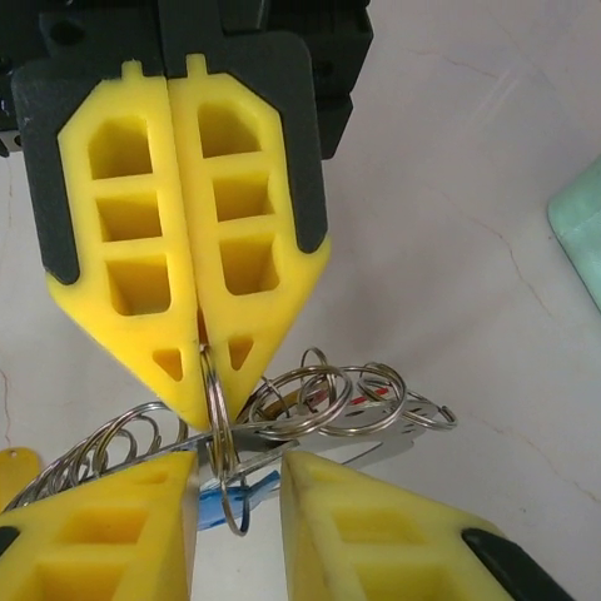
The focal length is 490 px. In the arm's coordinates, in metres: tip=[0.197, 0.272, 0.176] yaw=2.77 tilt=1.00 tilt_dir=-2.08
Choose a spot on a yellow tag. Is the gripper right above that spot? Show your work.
Yellow tag: pixel (13, 478)
Where the gripper would land: (167, 538)
Error right in the picture ≈ -0.075 m
Error up in the picture ≈ 0.024 m
Picture right, in the arm's axes = (cos(yaw), sin(yaw)) = (cos(2.77), sin(2.77)) = (-0.932, 0.363)
Picture up, in the arm's axes = (-sin(yaw), cos(yaw)) = (-0.363, -0.932)
Move = error right × picture right + error up × picture up = -0.075 × (-0.932, 0.363) + 0.024 × (-0.363, -0.932) = (0.061, -0.050) m
New position = tip + move = (0.197, 0.272) + (0.061, -0.050) = (0.258, 0.222) m
Length of the move = √(0.061² + (-0.050)²) = 0.079 m
Lined up (within 0.02 m)? 0.079 ≥ 0.02, so no
